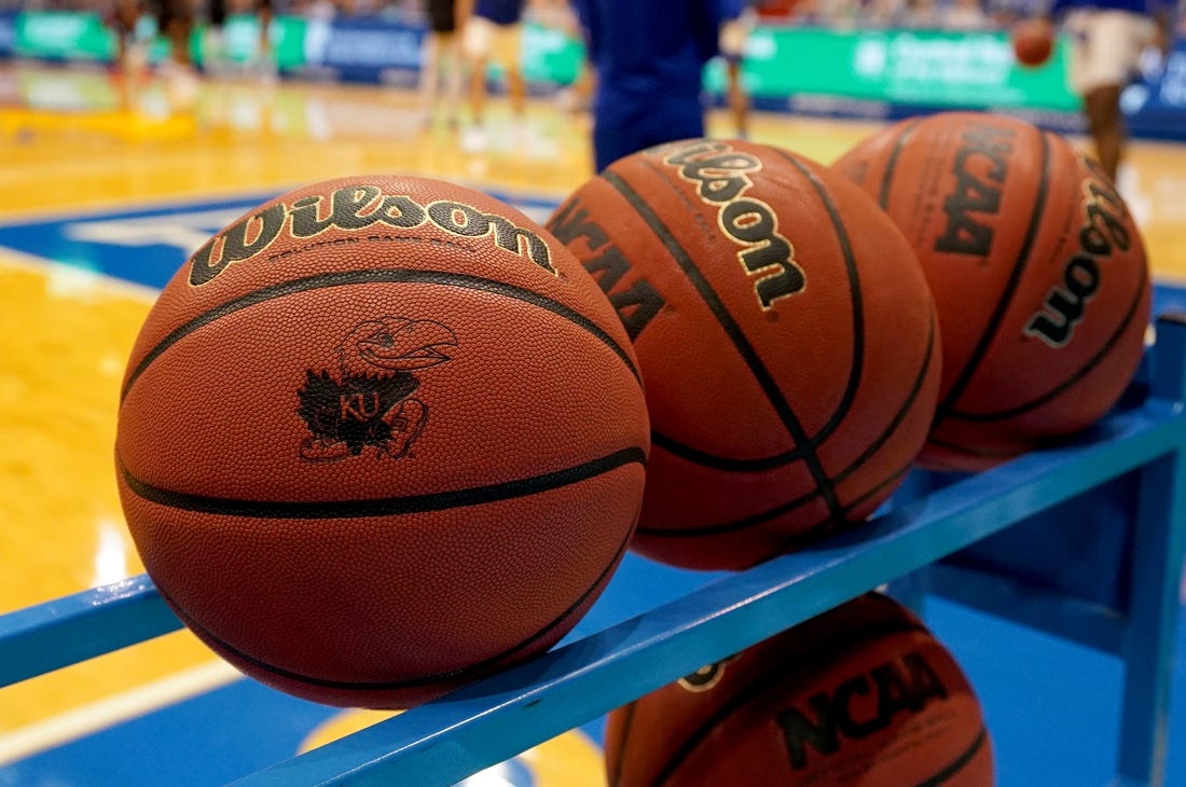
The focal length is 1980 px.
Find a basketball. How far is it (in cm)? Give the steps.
Pixel: (381, 441)
Edge pixels: (173, 607), (590, 280)
Size in the image = √((590 - 173)² + (607 - 280)²) = 530 px
Actual size ≈ 23.5 cm
Distance from the camera = focal length × actual size / size in the image = 1980 × 23.5 / 530 = 87.8 cm
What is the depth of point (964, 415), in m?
1.08
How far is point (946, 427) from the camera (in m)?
1.09
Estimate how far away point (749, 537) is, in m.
1.00
